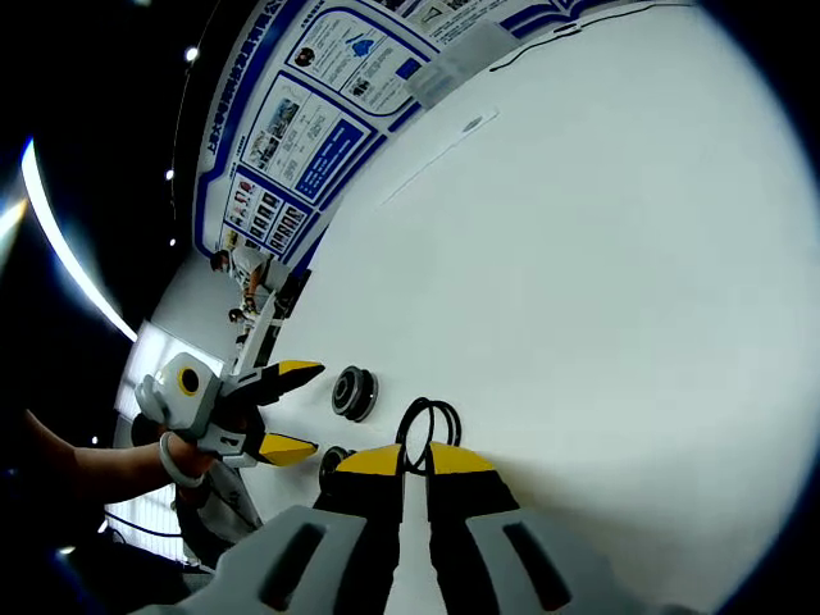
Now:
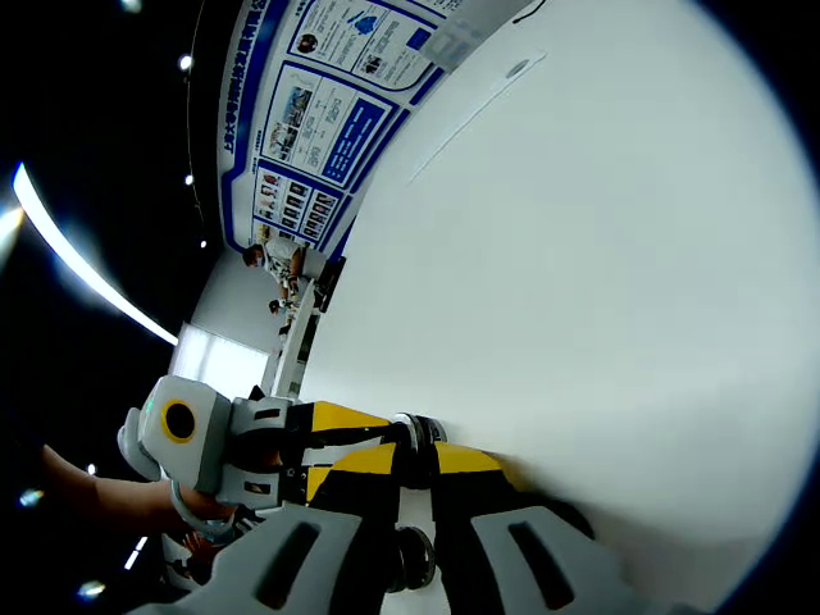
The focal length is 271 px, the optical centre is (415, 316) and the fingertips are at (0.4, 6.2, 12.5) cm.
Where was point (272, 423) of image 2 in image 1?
[252, 380]
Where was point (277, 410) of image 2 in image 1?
[255, 373]
